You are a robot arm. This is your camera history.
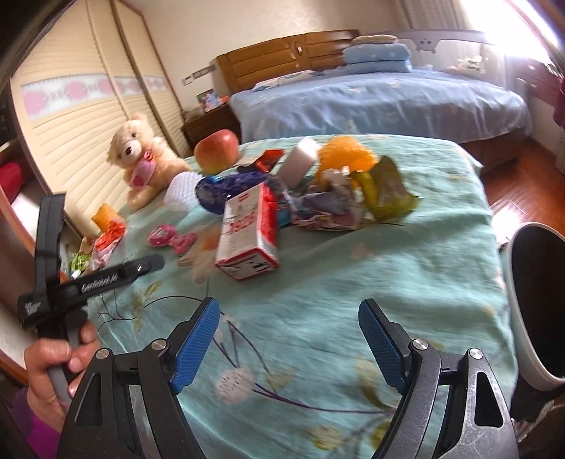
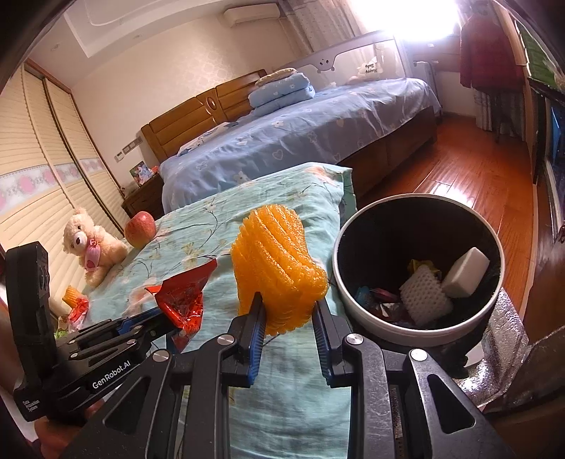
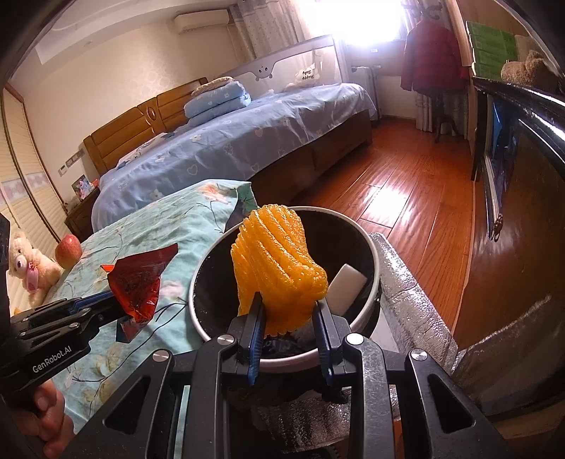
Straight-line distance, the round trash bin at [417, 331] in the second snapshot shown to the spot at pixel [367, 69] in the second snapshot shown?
Around 203.6 centimetres, point to point.

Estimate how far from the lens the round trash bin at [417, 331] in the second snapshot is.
I'd estimate 13.8 centimetres.

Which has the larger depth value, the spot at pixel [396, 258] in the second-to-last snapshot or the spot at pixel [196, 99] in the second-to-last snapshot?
The spot at pixel [196, 99] in the second-to-last snapshot is the farther one.

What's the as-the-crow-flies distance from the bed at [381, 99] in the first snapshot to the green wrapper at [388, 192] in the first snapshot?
Approximately 51.0 centimetres.

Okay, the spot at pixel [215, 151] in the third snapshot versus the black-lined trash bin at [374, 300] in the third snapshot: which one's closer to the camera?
The black-lined trash bin at [374, 300] in the third snapshot is closer.

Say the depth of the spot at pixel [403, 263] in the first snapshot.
It's 15.5 centimetres away.

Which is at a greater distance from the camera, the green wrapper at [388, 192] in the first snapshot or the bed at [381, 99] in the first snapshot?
The bed is the farther one.

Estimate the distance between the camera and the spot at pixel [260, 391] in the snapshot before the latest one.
Somewhere near 13.3 centimetres.

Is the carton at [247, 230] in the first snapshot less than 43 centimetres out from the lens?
yes

